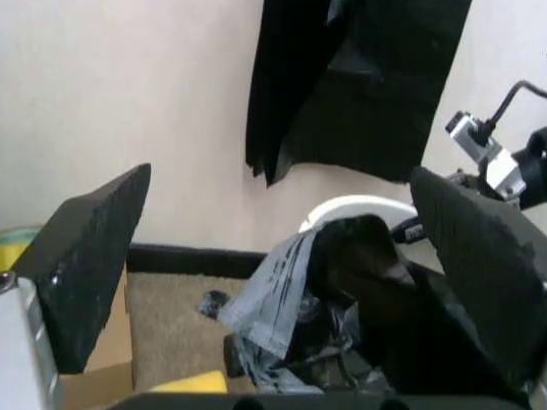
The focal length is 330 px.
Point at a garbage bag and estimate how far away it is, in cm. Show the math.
Location: (364, 16)
Edges: (259, 39), (449, 68)
Span in the image = √((449 − 259)² + (68 − 39)²) = 192 px
Physical span ≈ 29.9 cm
Depth = focal length × physical span ÷ span in the image = 330 × 29.9 ÷ 192 = 51.4 cm
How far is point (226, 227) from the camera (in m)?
0.64
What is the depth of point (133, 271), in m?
0.65
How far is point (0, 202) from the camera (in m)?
0.57
